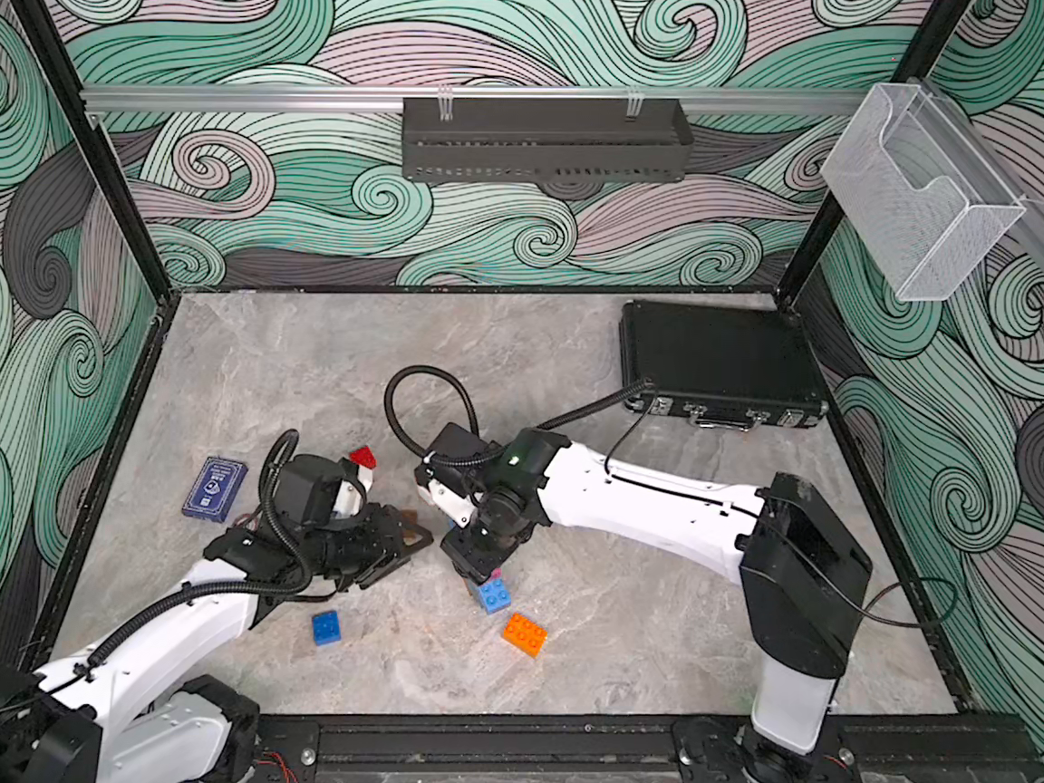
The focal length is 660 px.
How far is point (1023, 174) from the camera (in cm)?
77.7
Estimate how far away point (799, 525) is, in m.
0.519
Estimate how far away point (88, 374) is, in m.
1.039
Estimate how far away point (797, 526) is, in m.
0.521
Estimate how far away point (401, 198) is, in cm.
113.8
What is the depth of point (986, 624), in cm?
83.3
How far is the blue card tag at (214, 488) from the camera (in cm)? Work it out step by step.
Real size ≈ 9.4 cm
Opposite edges: (203, 519), (226, 457)
Apparent size = √((226 - 203)² + (519 - 457)²) = 66 px
Distance = focal length × real size / apparent size = 660 × 9.4 / 66 = 94.0 cm
